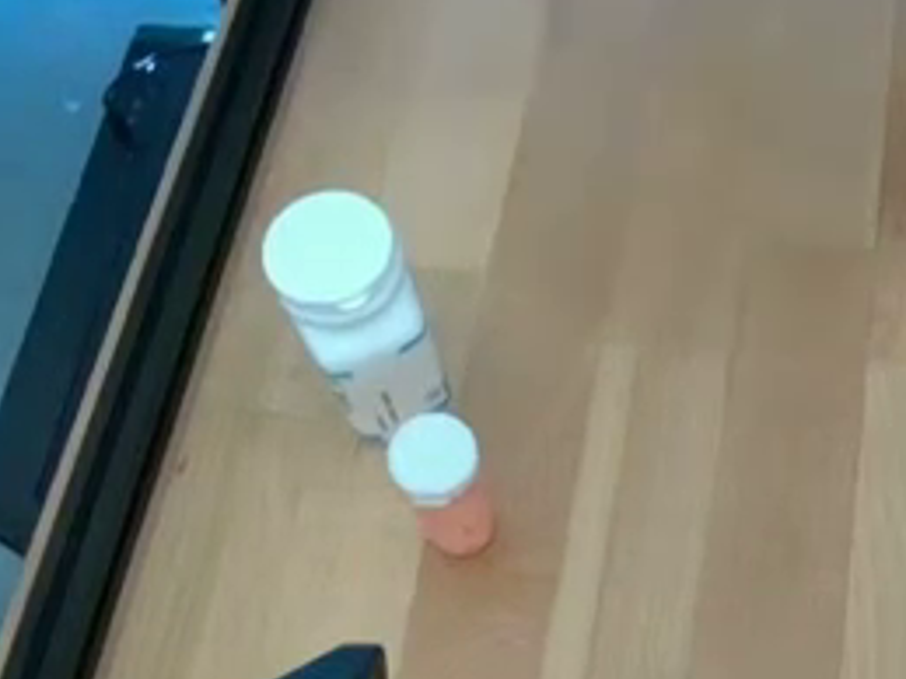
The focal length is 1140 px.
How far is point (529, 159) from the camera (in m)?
0.441
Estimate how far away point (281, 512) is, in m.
0.391
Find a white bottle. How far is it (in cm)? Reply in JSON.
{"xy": [341, 274], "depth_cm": 32.7}
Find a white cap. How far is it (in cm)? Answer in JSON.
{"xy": [432, 446], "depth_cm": 32.9}
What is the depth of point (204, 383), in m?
0.410
